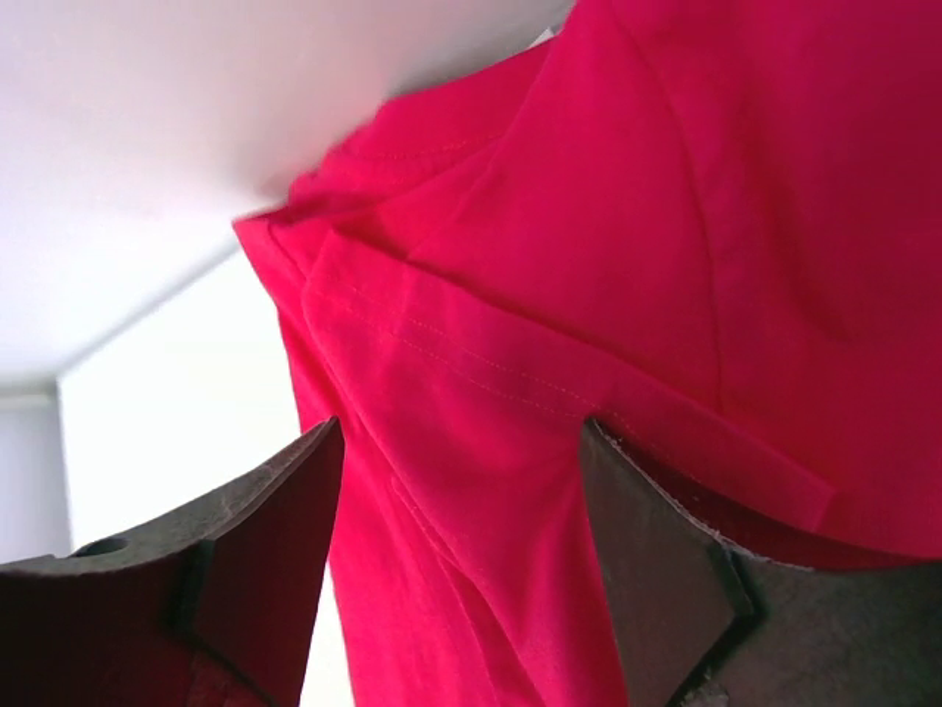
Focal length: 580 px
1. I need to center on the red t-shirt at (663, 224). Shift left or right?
right
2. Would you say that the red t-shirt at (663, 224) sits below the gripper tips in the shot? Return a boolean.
false
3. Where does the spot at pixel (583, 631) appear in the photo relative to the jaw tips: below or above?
below
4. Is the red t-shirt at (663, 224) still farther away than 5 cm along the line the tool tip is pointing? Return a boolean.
false
